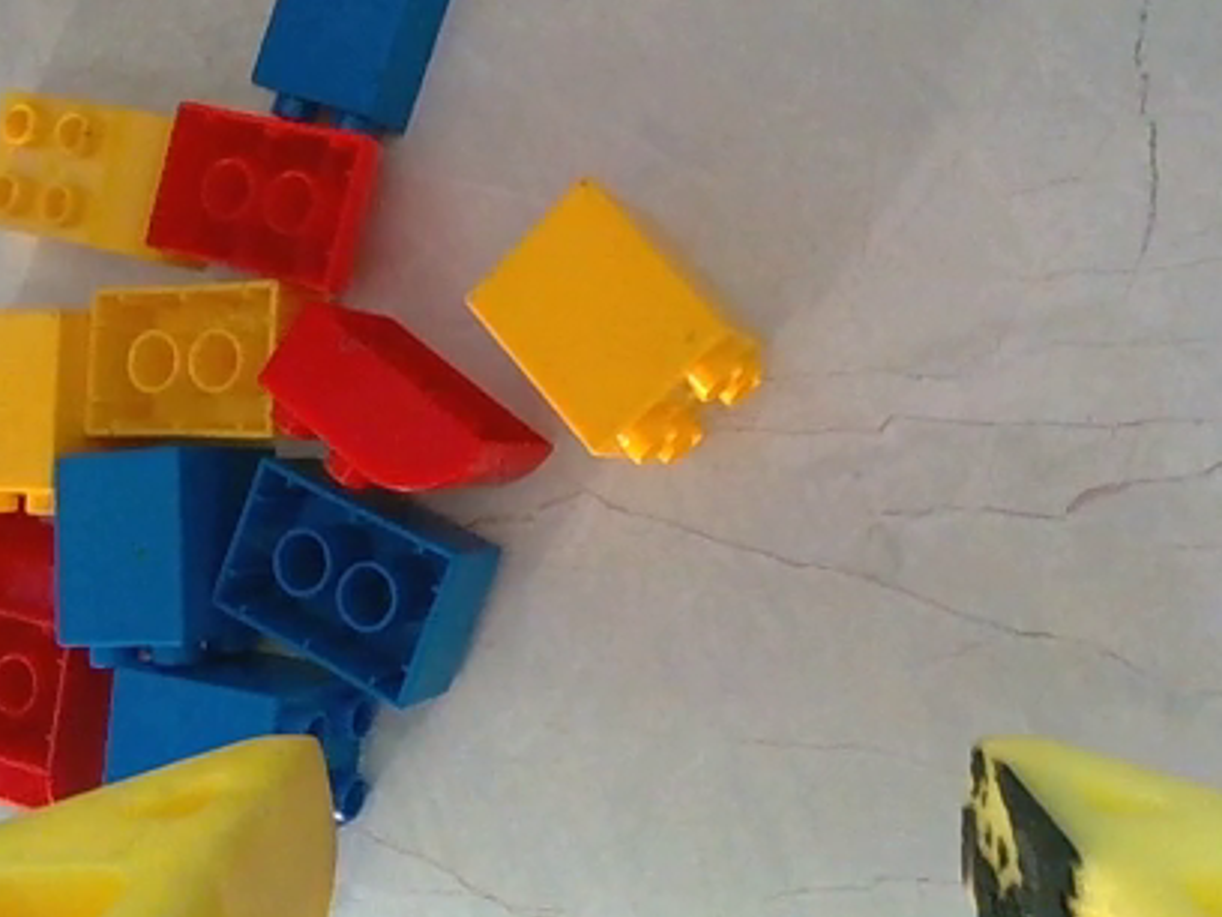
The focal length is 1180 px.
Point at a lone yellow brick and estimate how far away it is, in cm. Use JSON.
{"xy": [606, 316], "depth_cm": 20.3}
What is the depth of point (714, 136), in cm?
23.2
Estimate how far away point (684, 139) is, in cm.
23.4
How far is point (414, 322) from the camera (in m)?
0.251
